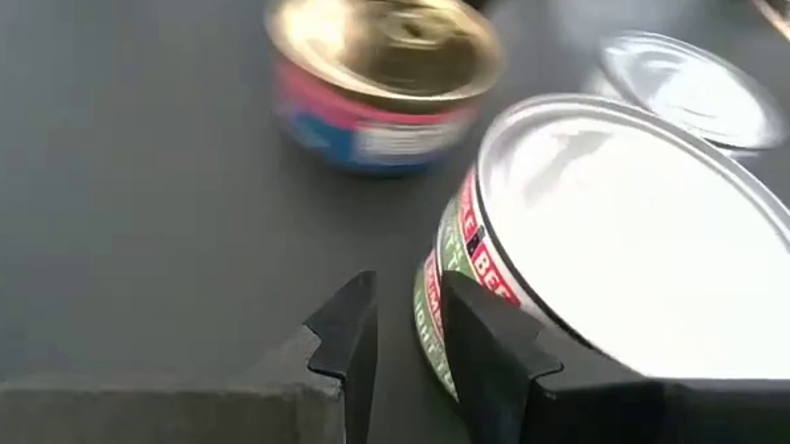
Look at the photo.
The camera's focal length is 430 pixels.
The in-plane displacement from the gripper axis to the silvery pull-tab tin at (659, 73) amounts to 13.1 cm to the right and 5.2 cm up.
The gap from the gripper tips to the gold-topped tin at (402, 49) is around 10.1 cm.
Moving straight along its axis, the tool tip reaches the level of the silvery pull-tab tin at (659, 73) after 12.3 cm.
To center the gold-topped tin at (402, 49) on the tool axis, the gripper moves 0.2 cm to the right and 6.1 cm up.
